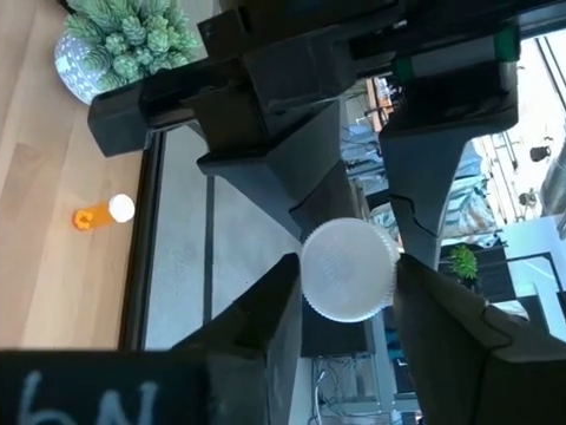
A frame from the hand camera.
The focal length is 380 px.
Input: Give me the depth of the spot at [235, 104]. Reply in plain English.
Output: That's 0.124 meters.
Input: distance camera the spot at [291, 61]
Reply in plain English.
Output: Close to 0.108 meters.
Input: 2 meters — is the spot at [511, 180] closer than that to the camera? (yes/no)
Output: No.
